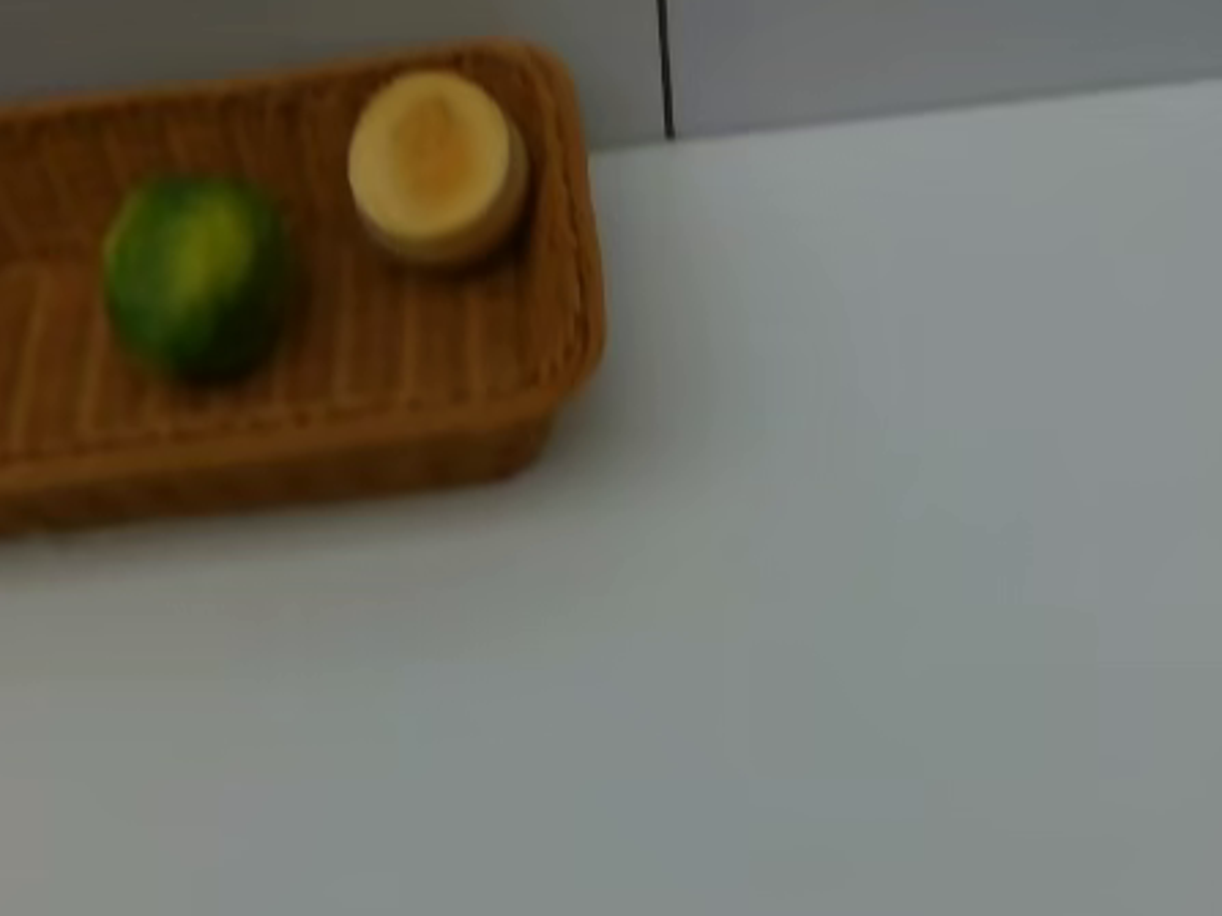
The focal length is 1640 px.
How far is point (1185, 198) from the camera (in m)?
0.638
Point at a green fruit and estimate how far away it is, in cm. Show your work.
Location: (200, 261)
Endpoints: (198, 179), (198, 378)
Size in the image = 378 - 179 = 199 px
Physical size ≈ 7.2 cm
Distance from the camera = focal length * physical size / size in the image = 1640 * 7.2 / 199 = 59.3 cm
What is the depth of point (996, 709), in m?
0.510
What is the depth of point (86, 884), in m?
0.508
